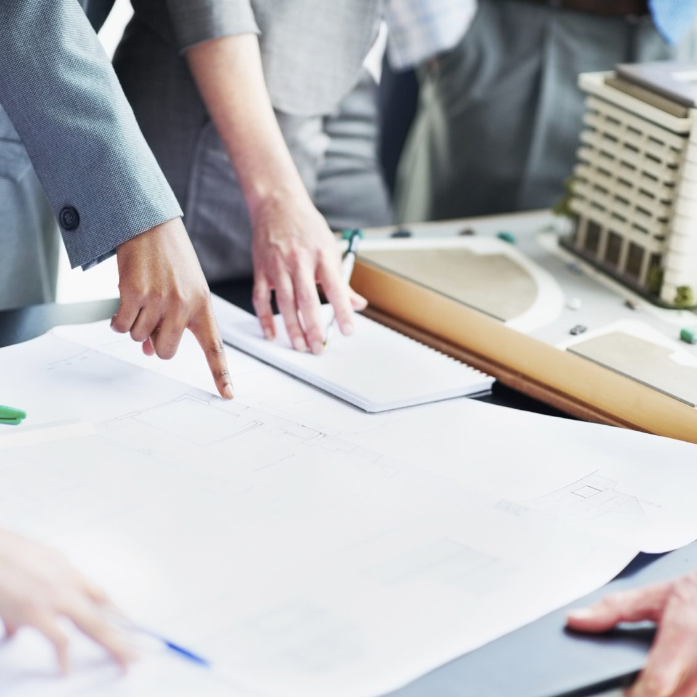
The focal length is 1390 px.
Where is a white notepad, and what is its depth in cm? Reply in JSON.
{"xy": [358, 362], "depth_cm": 133.2}
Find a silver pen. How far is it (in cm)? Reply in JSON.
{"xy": [345, 276], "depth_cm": 145.2}
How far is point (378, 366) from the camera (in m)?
1.325
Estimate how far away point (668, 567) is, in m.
1.074
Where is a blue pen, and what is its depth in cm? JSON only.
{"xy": [160, 639], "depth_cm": 94.9}
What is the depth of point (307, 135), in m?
1.678
